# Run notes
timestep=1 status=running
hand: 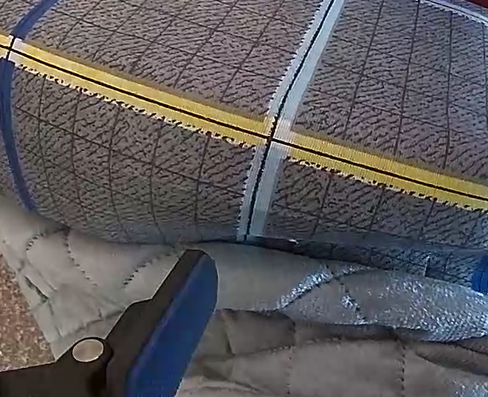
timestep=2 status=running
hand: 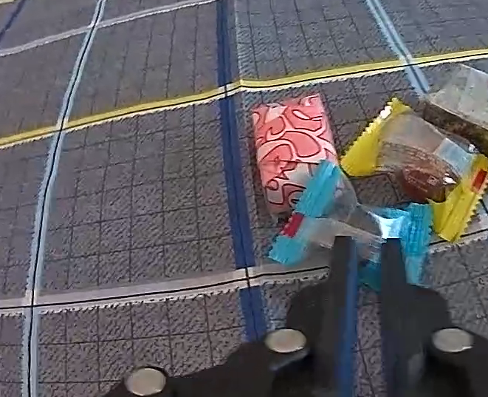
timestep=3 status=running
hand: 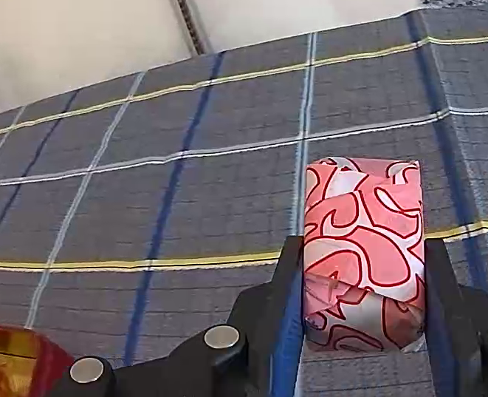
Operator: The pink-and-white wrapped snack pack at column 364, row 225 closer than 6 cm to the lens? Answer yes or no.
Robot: No
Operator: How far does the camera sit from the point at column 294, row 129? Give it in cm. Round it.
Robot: Approximately 36 cm
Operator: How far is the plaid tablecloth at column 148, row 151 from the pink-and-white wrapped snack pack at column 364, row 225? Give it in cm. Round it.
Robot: Approximately 33 cm
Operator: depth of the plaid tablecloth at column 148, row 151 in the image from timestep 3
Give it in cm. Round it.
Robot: Approximately 41 cm
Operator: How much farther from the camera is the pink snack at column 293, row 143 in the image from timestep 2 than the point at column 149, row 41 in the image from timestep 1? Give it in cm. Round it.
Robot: 3 cm
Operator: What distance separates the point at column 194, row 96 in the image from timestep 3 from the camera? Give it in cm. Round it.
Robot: Approximately 45 cm
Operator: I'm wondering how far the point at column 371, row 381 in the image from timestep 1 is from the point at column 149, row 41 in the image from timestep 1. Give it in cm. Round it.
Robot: Approximately 14 cm
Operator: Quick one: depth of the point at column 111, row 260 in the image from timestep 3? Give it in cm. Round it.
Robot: Approximately 33 cm
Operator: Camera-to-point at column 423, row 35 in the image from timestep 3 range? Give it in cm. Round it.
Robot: Approximately 39 cm
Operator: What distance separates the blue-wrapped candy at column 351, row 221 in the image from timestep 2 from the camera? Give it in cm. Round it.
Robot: Approximately 16 cm
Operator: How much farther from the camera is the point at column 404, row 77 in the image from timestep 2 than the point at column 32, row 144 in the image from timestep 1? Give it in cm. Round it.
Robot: 7 cm
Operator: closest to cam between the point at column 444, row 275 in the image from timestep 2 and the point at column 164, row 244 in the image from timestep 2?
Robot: The point at column 444, row 275 in the image from timestep 2
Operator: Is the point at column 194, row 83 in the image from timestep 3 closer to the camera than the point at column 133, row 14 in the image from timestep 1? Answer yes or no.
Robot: No
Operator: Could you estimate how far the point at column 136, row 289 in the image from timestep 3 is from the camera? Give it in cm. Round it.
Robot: Approximately 31 cm
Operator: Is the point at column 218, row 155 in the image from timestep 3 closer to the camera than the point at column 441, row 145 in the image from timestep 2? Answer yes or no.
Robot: No
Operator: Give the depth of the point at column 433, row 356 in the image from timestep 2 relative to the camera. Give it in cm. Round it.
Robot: Approximately 7 cm
